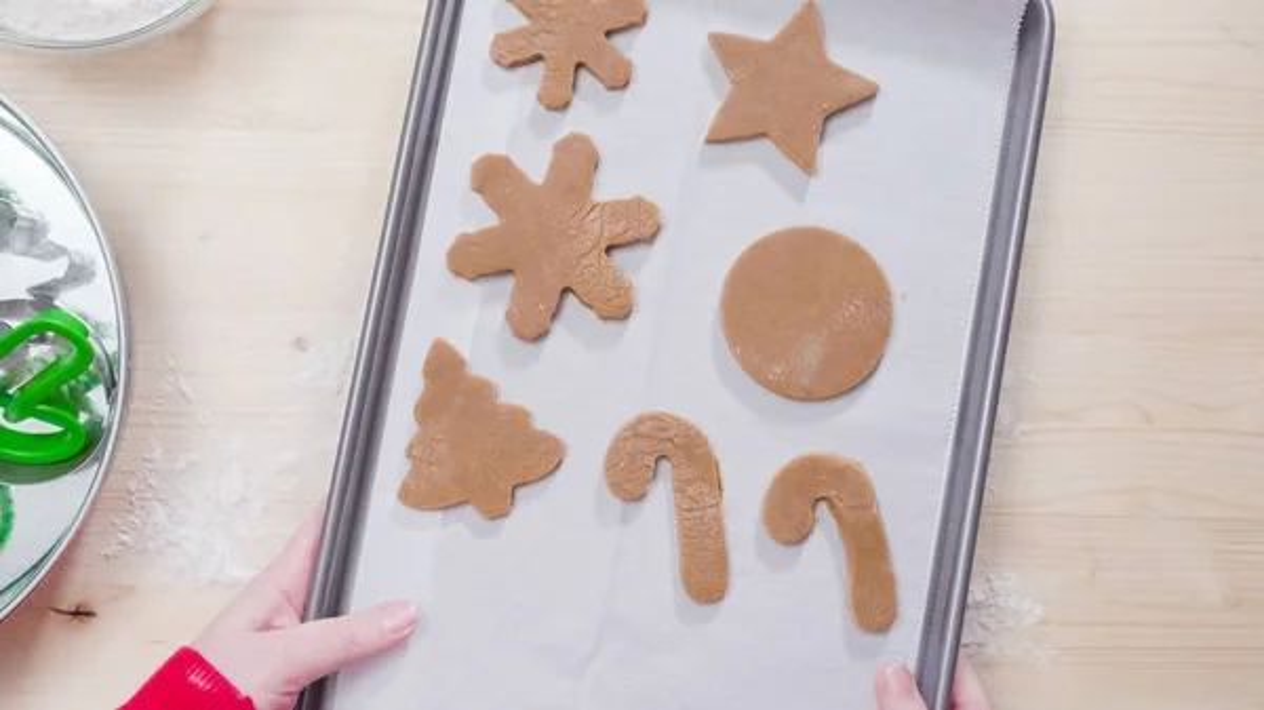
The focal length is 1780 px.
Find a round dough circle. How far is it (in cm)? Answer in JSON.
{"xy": [807, 312], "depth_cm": 79.1}
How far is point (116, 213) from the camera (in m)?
0.863
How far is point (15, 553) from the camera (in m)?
0.823
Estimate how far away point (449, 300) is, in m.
0.802
